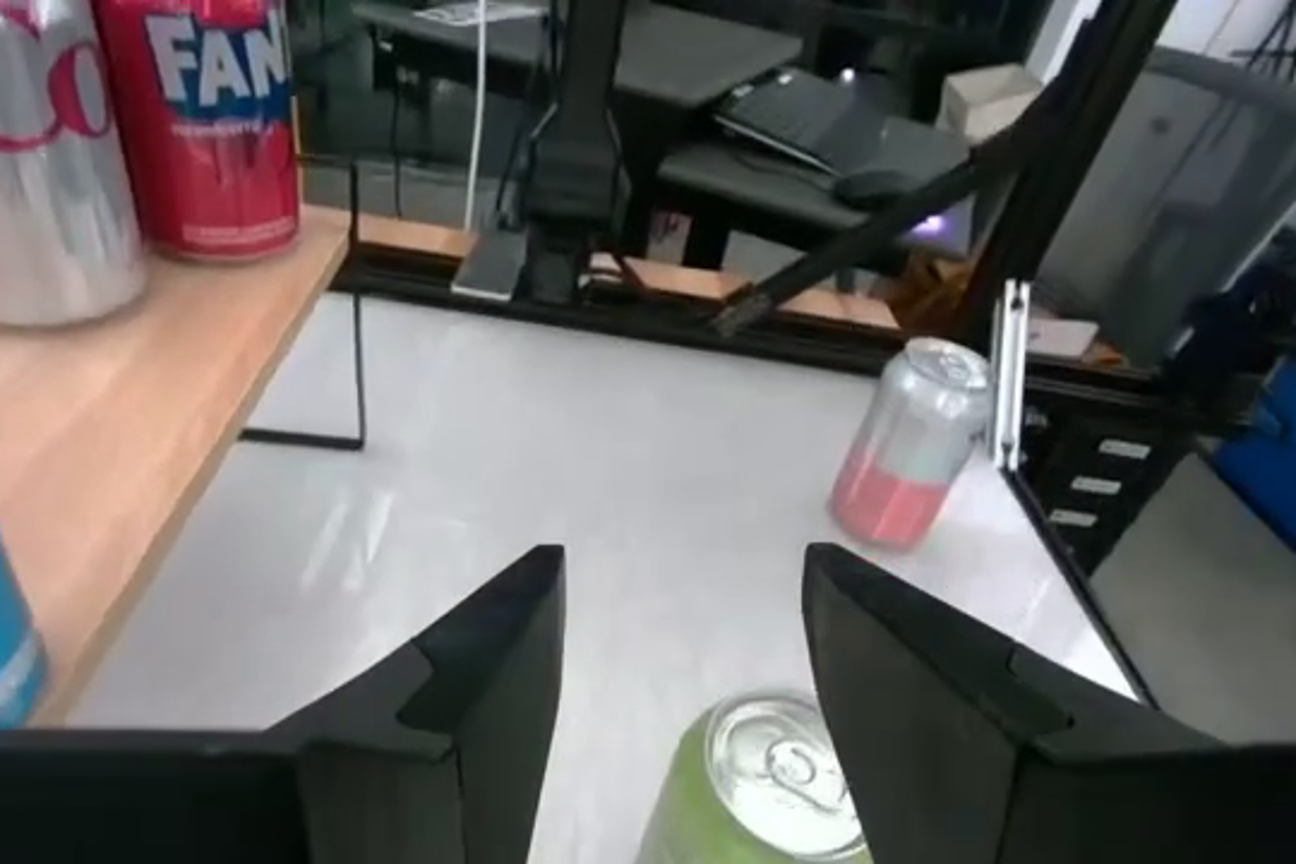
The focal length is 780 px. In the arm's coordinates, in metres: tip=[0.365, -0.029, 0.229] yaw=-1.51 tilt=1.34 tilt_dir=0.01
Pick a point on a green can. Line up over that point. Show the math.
Green can: pixel (759, 781)
Where the gripper would land: below the image
Gap right in the image ≈ 0.053 m
Gap up in the image ≈ 0.046 m
Image right, in the arm's axes = (cos(yaw), sin(yaw)) = (cos(-1.51), sin(-1.51)) = (0.061, -0.998)
Image up, in the arm's axes = (-sin(yaw), cos(yaw)) = (0.998, 0.061)
Move = gap right × image right + gap up × image up = 0.053 × (0.061, -0.998) + 0.046 × (0.998, 0.061) = (0.049, -0.050) m
Goal = tip + move = (0.365, -0.029) + (0.049, -0.050) = (0.414, -0.079) m
Length of the move = √(0.049² + (-0.050)²) = 0.070 m
Lined up already (within 0.02 m)? 0.070 ≥ 0.02, so no
